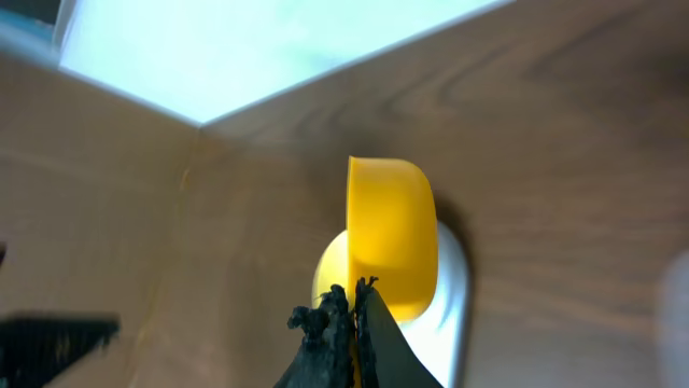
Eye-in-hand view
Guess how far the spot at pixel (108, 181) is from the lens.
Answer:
About 85.5 centimeters.
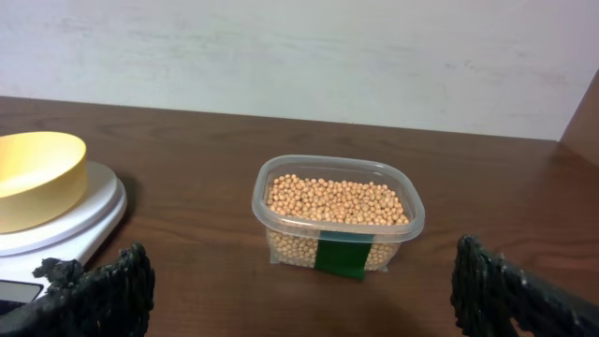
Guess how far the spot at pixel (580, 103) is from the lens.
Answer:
About 59.1 centimeters.
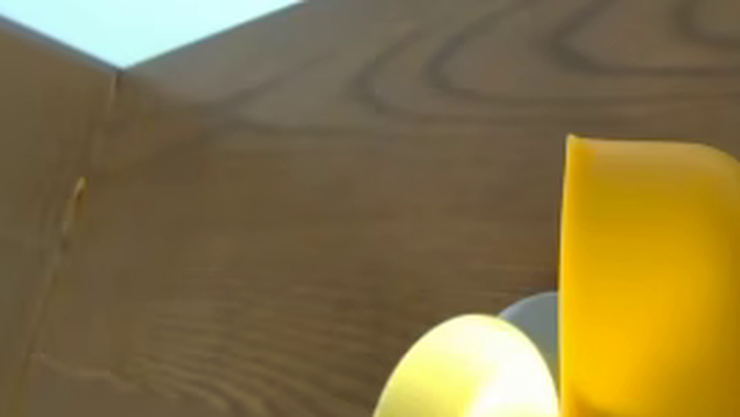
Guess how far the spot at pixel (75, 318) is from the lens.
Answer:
About 97.7 centimeters.
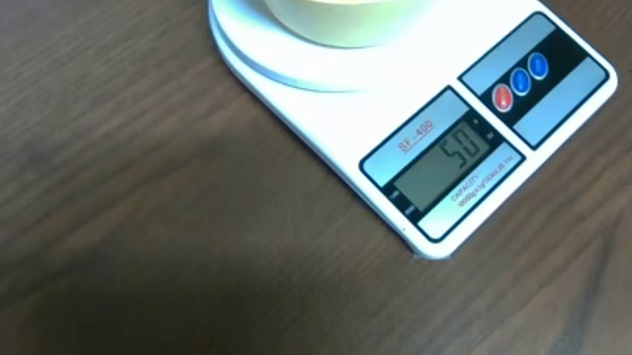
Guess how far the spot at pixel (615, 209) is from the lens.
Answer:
About 24.8 centimeters.
